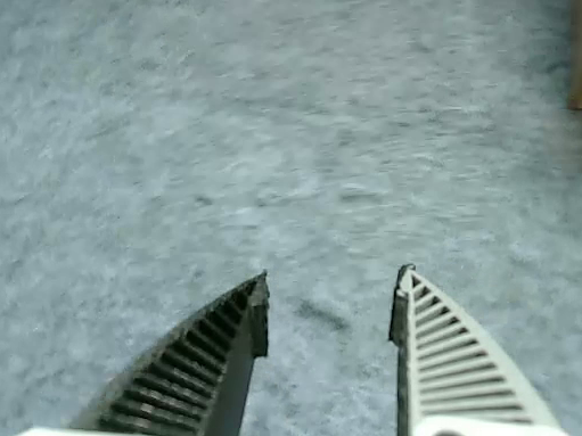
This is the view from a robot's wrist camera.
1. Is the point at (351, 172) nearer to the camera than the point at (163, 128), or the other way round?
point at (351, 172)
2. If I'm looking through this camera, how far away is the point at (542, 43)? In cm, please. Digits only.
20.3
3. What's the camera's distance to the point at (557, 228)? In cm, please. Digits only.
17.1
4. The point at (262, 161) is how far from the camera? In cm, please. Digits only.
20.9
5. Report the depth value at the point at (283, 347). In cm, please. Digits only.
17.1
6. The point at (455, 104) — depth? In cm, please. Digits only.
20.0
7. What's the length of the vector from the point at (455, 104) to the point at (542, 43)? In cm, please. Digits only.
4.4
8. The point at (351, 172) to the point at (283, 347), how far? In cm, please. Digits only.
7.1
